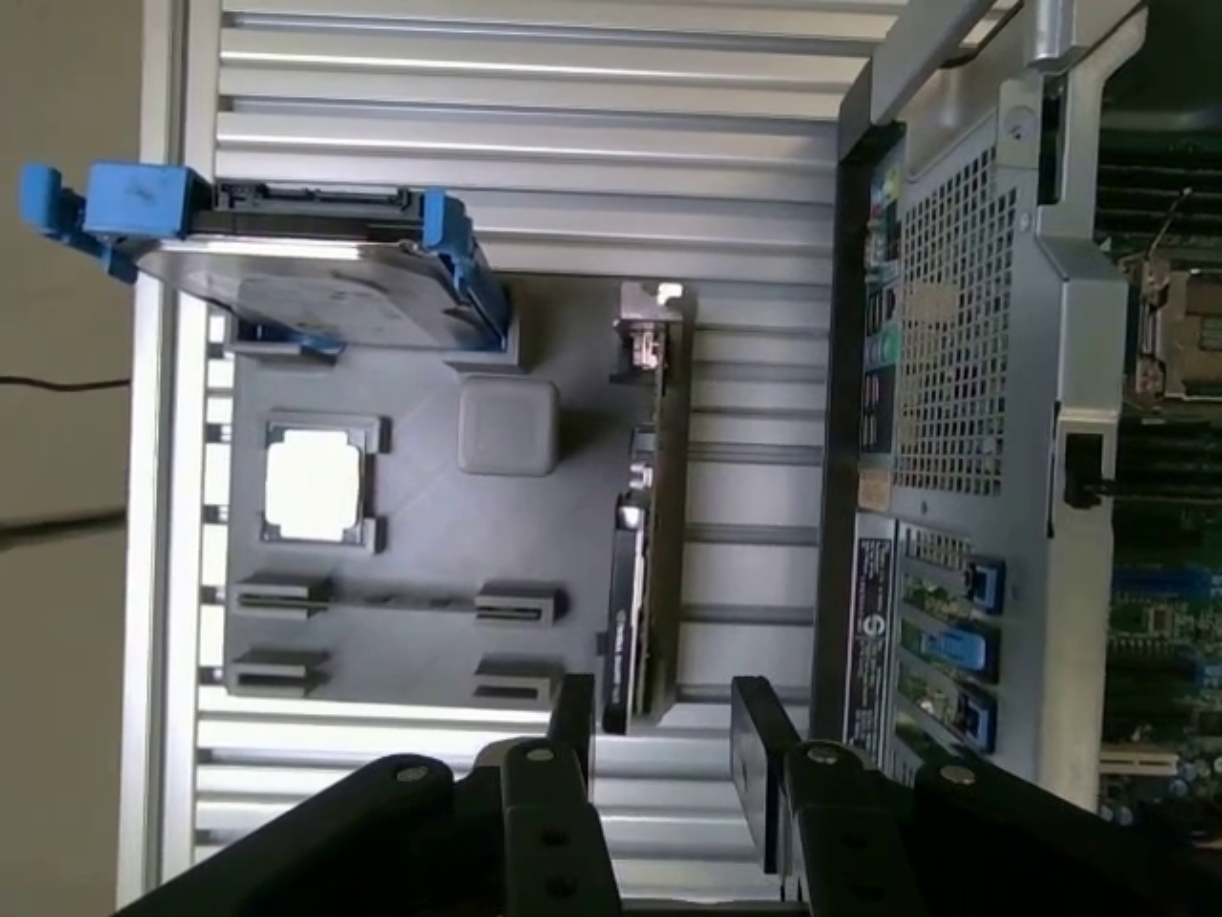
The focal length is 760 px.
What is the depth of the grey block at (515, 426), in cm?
21.9
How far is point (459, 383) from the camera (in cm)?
35.6
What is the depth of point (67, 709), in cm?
118.6
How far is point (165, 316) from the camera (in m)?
0.361
